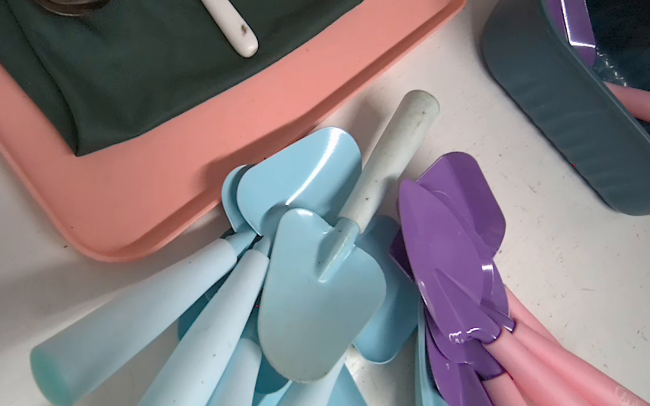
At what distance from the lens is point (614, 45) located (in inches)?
17.78

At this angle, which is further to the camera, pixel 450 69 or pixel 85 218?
pixel 450 69

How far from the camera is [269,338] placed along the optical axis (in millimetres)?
187

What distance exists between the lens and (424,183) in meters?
0.279

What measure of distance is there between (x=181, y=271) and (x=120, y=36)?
141mm

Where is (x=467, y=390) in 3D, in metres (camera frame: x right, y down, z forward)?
(0.088, 0.113, 0.273)

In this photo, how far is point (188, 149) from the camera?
9.09 inches

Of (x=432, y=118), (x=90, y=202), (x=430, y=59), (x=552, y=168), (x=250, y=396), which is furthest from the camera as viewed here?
(x=552, y=168)

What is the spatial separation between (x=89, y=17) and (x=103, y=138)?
0.074m

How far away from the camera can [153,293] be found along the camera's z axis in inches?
6.52

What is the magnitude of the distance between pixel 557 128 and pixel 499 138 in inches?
1.72

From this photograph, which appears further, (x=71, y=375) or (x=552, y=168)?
(x=552, y=168)

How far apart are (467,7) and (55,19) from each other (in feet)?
1.126

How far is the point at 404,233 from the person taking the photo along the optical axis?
0.801 feet

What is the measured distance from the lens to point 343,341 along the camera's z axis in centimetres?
21.0

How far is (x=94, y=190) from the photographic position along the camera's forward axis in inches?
7.84

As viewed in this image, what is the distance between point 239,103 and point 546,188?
28.0 cm

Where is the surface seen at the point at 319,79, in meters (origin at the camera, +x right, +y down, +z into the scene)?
(-0.007, -0.083, 0.292)

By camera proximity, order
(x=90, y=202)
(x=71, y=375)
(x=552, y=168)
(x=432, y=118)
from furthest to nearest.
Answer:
1. (x=552, y=168)
2. (x=432, y=118)
3. (x=90, y=202)
4. (x=71, y=375)

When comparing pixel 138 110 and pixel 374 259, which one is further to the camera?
pixel 374 259

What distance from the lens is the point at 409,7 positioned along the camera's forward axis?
0.355 metres

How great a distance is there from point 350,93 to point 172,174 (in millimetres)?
140

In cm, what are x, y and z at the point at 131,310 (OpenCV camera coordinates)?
(-8.1, 4.2, 15.5)
